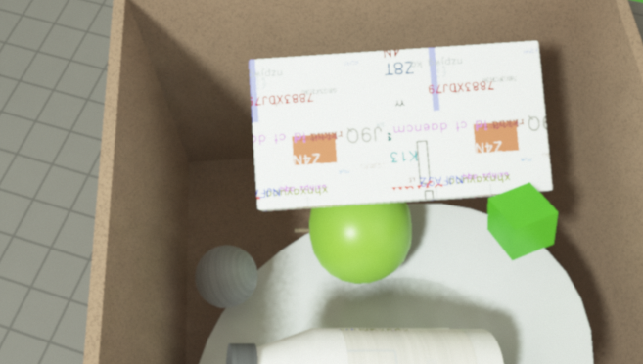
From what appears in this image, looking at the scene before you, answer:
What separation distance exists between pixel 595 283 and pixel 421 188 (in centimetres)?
15.1

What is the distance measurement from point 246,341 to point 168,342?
0.052m

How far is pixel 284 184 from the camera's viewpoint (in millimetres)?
402

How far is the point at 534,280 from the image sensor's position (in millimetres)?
429

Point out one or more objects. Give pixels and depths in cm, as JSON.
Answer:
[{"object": "box", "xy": [398, 125], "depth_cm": 40.6}, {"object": "ball", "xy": [226, 276], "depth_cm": 46.5}, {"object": "block", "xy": [522, 220], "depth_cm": 38.5}]

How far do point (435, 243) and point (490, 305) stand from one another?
6.3 cm

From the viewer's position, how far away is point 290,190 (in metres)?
0.402

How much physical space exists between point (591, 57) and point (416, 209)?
0.155 meters

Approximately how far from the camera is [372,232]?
435mm

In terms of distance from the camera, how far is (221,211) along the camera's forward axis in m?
0.584

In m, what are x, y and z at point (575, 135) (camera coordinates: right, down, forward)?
(0.174, -0.032, 0.478)

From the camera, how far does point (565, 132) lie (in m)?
0.497

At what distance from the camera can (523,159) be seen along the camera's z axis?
0.406 metres

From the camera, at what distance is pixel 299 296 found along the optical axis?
0.497 m

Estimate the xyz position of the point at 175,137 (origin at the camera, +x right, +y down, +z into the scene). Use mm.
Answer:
(-115, -35, 547)
